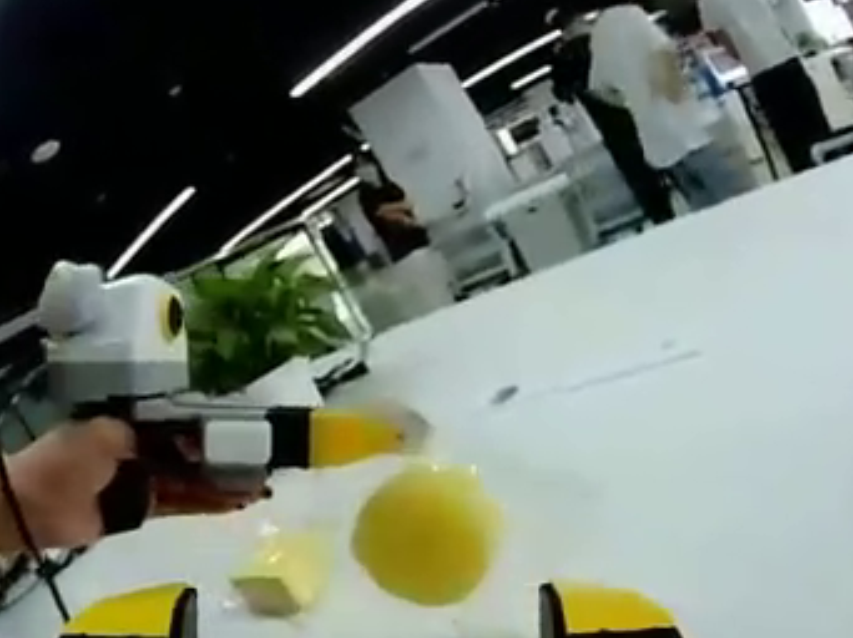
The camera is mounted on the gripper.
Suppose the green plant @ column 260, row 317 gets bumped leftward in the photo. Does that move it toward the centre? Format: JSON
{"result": "no"}
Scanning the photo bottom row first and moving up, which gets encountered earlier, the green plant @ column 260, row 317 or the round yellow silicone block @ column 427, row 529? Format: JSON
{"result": "the round yellow silicone block"}
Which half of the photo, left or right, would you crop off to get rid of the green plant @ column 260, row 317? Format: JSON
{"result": "left"}
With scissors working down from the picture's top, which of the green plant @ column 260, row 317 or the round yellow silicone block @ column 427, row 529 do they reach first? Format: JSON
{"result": "the green plant"}
